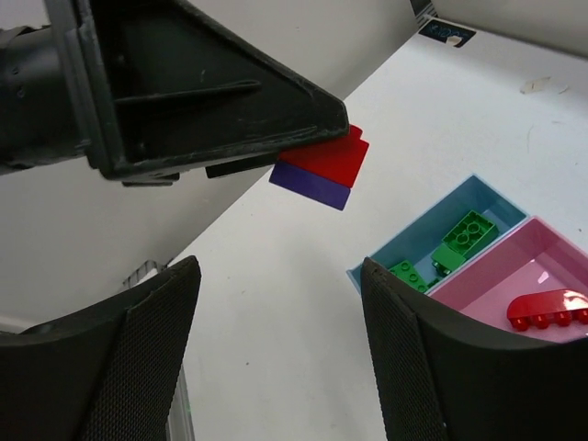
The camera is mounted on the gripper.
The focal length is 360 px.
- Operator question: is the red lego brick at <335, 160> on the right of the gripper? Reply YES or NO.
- YES
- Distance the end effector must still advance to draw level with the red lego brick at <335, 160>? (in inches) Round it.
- approx. 1 in
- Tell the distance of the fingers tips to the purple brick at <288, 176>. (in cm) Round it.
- approx. 4 cm
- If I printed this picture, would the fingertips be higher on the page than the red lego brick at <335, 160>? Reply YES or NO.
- NO
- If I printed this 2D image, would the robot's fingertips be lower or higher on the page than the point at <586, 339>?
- higher
